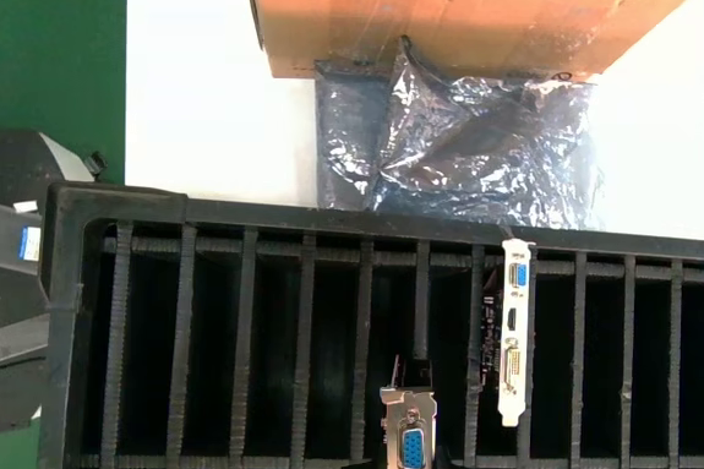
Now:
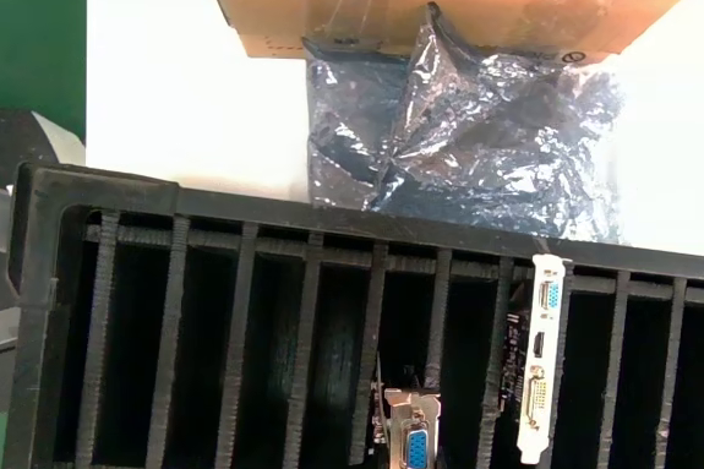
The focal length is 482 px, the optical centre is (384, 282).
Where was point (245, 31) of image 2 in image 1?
[275, 53]
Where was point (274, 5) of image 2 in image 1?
[307, 31]
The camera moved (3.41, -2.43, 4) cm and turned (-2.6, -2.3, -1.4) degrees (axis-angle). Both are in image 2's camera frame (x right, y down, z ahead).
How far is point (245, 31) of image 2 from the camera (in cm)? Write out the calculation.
Match in image 1: (275, 53)
Lens distortion: small
With the camera's turn undone = (275, 53) rotated by (2.6, 2.3, 1.4) degrees = (299, 25)
Shift in x = 299 − 245 = 54 px
Pixels from centre = 299 − 384 = -85 px
Depth = (focal length × move right − pixels from centre × move ahead) ÷ shift = (482 × 3.41 − (-85) × 4) ÷ 54 = (1643.62 − (-340)) ÷ 54 = 1983.62 ÷ 54 = 36.7 cm
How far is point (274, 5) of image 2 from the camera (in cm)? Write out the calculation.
Match in image 1: (307, 31)
Lens distortion: small
With the camera's turn undone = (307, 31) rotated by (2.6, 2.3, 1.4) degrees = (332, 2)
Shift in x = 332 − 274 = 58 px
Pixels from centre = 332 − 384 = -52 px
Depth = (focal length × move right − pixels from centre × move ahead) ÷ shift = (482 × 3.41 − (-52) × 4) ÷ 58 = (1643.62 − (-208)) ÷ 58 = 1851.62 ÷ 58 = 31.9 cm
